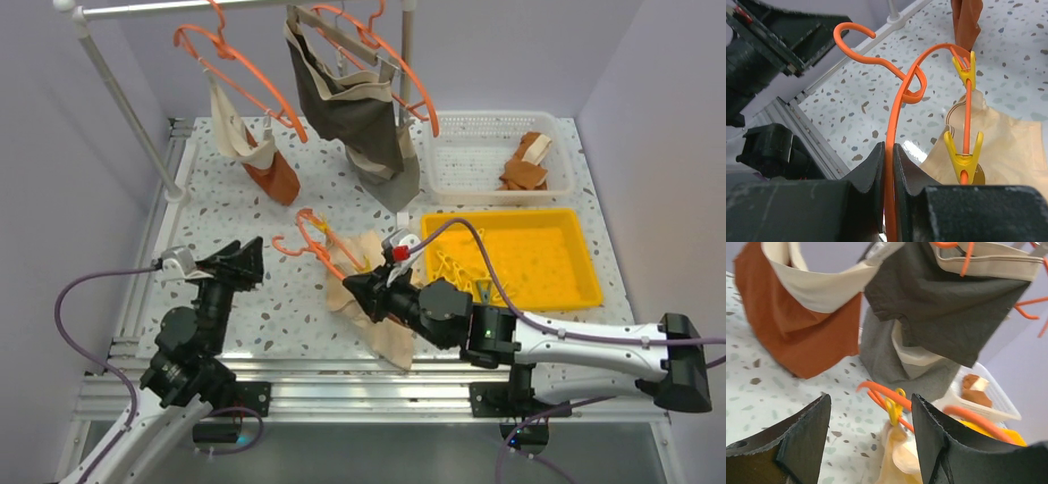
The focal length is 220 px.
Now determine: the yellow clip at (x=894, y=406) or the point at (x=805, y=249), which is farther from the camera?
The point at (x=805, y=249)
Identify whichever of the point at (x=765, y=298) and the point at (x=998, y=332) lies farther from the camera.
The point at (x=998, y=332)
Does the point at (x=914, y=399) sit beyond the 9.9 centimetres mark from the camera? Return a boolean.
True
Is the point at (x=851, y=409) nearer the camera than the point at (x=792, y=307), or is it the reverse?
The point at (x=792, y=307)
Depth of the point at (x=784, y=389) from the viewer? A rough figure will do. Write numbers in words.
Forty-one centimetres
